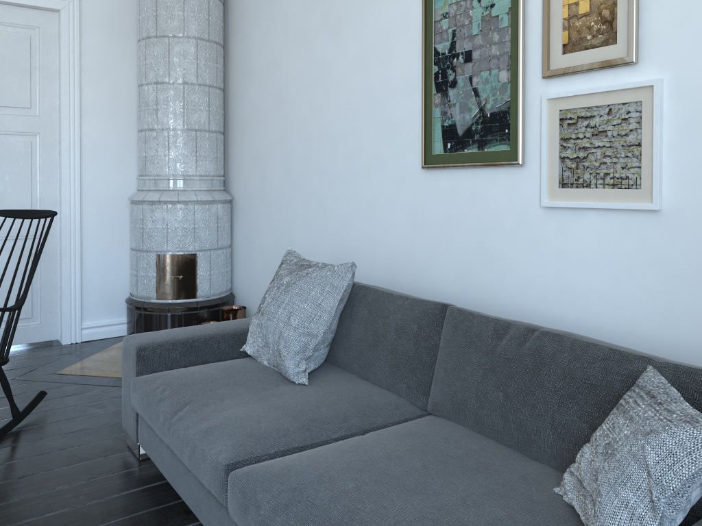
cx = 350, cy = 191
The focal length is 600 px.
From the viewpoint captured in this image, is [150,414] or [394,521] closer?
[394,521]

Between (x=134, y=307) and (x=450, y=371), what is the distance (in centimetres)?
278

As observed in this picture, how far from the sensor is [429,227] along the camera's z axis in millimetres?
2714

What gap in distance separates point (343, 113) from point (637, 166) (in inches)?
66.5

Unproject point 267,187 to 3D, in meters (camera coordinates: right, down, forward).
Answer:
(-0.55, -0.03, 4.00)

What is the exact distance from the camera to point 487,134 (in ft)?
7.97

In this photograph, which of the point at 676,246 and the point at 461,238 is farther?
the point at 461,238

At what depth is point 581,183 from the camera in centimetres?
208

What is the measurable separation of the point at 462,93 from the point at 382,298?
3.01 feet

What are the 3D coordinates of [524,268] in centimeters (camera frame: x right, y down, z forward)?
(66, 29, 229)

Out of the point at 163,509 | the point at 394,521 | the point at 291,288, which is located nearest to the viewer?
the point at 394,521

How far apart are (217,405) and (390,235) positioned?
3.90 ft

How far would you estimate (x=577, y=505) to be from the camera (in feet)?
4.50

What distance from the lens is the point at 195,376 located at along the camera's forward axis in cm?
236

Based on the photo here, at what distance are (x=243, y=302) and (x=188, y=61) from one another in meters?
1.73

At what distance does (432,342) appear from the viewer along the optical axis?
2140 mm

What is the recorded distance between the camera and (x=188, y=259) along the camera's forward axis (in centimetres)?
408

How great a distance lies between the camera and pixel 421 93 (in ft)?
8.90

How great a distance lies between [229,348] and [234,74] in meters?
2.35

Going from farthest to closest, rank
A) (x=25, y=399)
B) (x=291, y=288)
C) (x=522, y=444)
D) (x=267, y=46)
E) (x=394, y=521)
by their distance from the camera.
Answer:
(x=267, y=46), (x=25, y=399), (x=291, y=288), (x=522, y=444), (x=394, y=521)

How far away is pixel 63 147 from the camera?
4.23 metres

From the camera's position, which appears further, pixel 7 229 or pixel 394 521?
pixel 7 229

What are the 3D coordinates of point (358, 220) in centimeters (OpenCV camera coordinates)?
(4, 16, 316)
